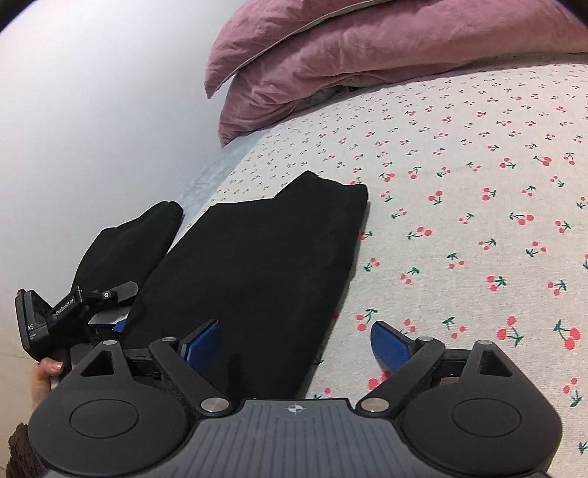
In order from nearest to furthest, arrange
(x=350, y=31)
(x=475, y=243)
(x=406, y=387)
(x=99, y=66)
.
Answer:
(x=406, y=387) < (x=475, y=243) < (x=350, y=31) < (x=99, y=66)

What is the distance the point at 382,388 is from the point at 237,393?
0.319 feet

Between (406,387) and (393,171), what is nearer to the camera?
(406,387)

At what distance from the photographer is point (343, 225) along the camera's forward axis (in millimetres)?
200

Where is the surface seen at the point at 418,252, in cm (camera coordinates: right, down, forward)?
(7.6, -0.4, 16.1)

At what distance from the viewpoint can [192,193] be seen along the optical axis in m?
0.567

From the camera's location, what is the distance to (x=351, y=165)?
11.05 inches

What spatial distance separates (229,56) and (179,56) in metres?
0.708

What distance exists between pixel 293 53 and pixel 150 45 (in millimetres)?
913

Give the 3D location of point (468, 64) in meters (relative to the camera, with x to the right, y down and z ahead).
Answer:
(0.296, -0.335, 0.315)

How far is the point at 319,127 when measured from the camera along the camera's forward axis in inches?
16.74

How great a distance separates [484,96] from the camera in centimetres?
23.2

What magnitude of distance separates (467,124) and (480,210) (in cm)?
13.3

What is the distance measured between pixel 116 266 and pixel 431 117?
1.623 ft

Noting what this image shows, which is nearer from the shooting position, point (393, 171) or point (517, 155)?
point (517, 155)

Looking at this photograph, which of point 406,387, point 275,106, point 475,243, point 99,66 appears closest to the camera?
point 406,387

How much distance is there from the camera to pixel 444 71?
0.341 m

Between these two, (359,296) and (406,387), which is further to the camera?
(359,296)

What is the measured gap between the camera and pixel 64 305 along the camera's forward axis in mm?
185

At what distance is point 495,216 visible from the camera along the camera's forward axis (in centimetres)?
14.0

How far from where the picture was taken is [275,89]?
533mm

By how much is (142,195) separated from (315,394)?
107.2 centimetres

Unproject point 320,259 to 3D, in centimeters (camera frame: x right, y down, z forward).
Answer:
(1.6, 0.1, 18.8)
